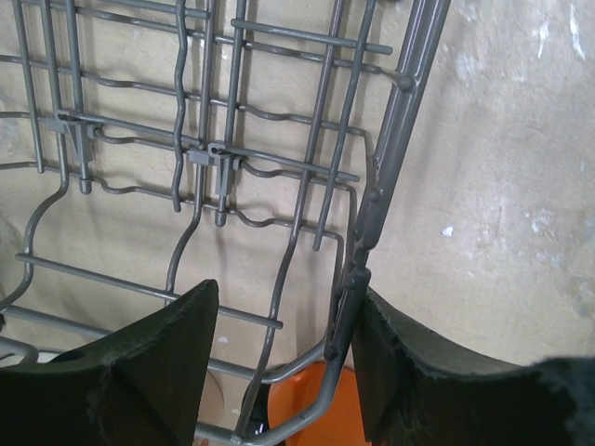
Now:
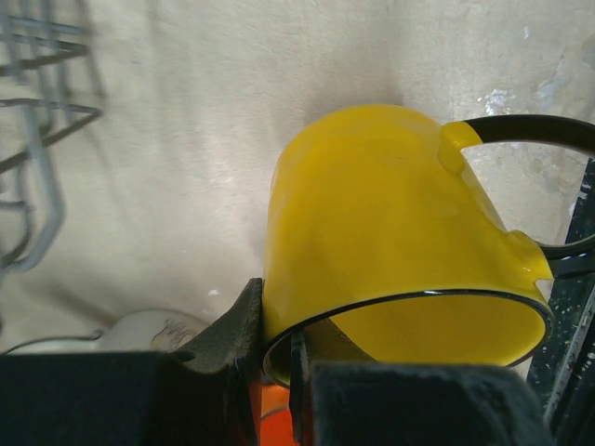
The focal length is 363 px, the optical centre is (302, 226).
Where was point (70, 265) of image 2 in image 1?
[90, 281]
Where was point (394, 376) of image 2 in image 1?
on the gripper
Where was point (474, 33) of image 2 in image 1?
[533, 156]
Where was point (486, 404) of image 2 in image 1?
on the gripper
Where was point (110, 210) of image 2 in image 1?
[146, 239]
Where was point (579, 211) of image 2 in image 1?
out of view
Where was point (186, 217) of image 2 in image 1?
[217, 262]
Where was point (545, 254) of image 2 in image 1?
moved
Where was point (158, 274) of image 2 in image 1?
hidden
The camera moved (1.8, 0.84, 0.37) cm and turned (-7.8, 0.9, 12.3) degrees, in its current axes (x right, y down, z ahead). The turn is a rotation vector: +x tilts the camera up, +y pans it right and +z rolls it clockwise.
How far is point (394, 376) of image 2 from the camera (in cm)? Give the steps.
Match in image 1: it moves with the camera, so can't triangulate
Depth ≈ 3.2 cm
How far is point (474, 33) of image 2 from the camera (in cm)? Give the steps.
Match in image 1: (533, 156)
Lens distortion: small
Corrected for the turn = (533, 156) rotated by (7.8, -0.9, -12.3) degrees = (509, 55)
Disparity in x = 509 - 474 = 35 px
Pixels from centre = 509 - 302 = 207 px
Depth = (focal length * move right - pixels from centre * move ahead) / disparity = (363 * 1.8 - 207 * 0.37) / 35 = (653.4 - 76.59) / 35 = 576.81 / 35 = 16.5 cm
